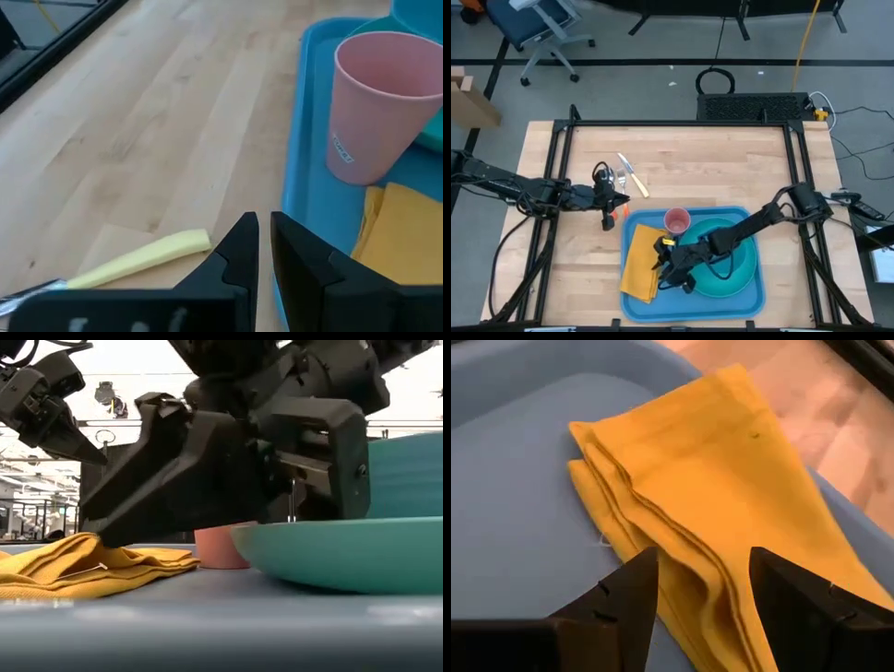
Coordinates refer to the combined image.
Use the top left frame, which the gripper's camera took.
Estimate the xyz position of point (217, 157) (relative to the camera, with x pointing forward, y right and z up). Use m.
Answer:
(0.300, -0.004, 0.008)

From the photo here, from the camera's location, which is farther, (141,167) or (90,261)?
(141,167)

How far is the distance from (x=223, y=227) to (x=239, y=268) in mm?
186

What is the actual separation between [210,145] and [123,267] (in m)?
0.144

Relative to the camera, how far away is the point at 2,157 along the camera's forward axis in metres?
0.322

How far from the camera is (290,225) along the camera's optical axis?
3.55 inches

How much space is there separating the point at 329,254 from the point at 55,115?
1.241 ft

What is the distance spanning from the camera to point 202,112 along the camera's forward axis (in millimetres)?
348

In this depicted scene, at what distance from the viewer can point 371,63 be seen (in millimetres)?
234

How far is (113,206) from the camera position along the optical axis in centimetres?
27.2

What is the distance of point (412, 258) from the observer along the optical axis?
0.686 ft

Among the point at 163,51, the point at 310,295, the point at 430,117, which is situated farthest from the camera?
the point at 163,51

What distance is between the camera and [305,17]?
1.568ft

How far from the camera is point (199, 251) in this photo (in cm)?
23.6

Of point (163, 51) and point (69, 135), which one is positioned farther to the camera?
point (163, 51)

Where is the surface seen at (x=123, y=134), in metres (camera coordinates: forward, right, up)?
(0.333, -0.108, 0.035)

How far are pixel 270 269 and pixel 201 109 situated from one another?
0.202 metres
